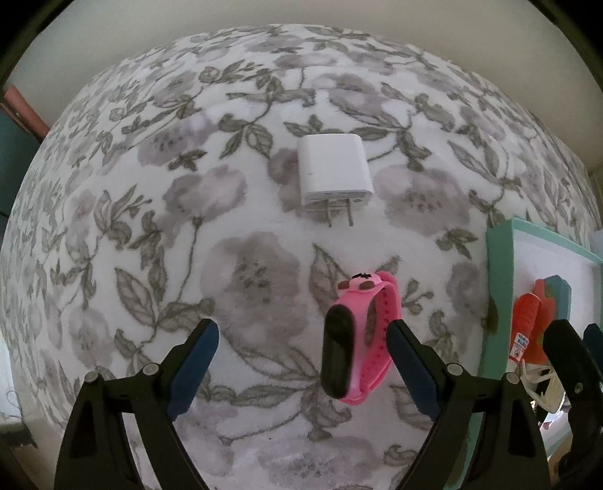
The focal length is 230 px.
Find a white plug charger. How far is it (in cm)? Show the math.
Position in the image: (334, 170)
Edge pixels: (299, 182), (371, 178)
Size in the image = √((371 − 299)² + (182 − 178)²) = 72 px
Actual size ≈ 4.0 cm
Depth = focal length × actual size / size in the image = 230 × 4.0 / 72 = 12.8 cm
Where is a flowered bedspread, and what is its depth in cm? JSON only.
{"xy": [151, 226], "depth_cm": 14.5}
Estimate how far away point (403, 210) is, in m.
0.141
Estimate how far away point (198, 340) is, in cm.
8.7
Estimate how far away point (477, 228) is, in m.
0.135
